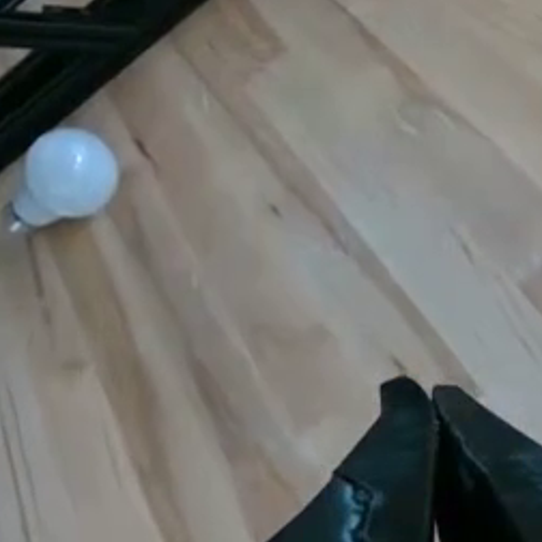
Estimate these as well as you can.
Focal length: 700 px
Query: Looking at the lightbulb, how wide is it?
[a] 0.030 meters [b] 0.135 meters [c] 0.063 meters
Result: [c]
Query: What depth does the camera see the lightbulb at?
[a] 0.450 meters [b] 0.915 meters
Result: [a]
